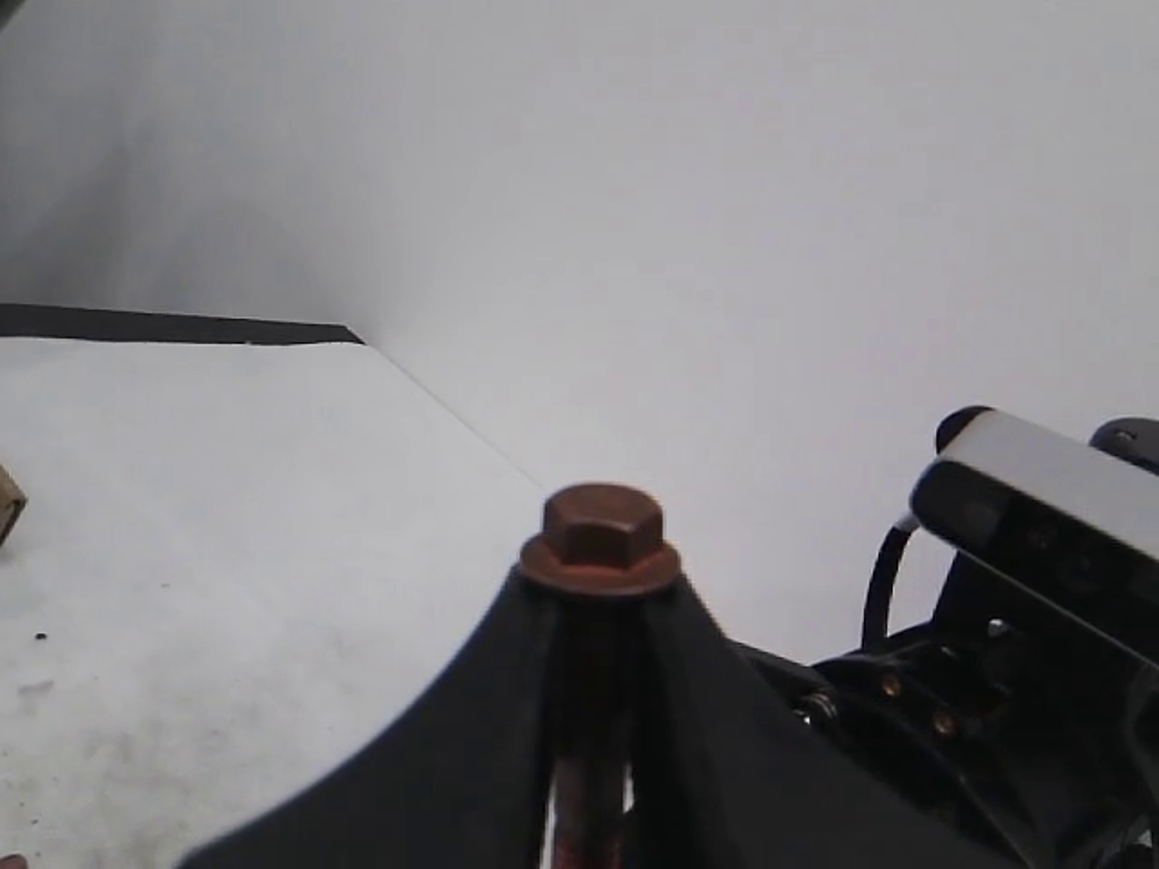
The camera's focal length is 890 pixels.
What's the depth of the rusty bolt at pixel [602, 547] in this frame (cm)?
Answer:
10.5 centimetres.
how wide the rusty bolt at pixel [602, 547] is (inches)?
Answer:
0.6 inches.
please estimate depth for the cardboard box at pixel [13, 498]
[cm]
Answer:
38.6 centimetres.
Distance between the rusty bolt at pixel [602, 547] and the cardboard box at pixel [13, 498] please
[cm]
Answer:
37.4 centimetres.
